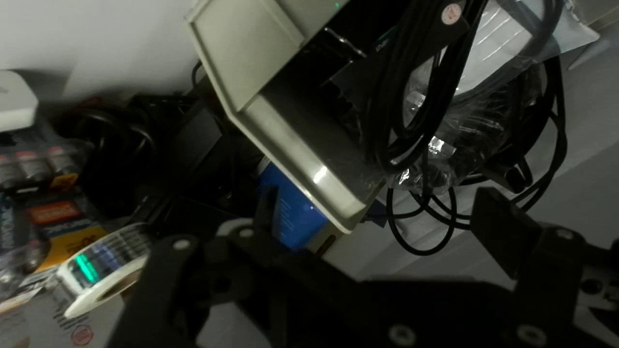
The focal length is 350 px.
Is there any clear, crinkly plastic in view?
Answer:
Yes, near the upper right.
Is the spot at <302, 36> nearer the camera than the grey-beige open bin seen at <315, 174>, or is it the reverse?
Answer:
The spot at <302, 36>.
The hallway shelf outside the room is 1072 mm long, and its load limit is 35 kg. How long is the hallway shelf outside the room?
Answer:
1072 mm
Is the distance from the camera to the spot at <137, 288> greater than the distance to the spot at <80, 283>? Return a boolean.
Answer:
False
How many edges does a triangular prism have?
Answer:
Nine edges
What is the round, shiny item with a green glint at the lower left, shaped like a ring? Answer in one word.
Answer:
Tape
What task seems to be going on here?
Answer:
The gripper seems to be reaching into a cluttered collection of items, perhaps to sort or pick something up.
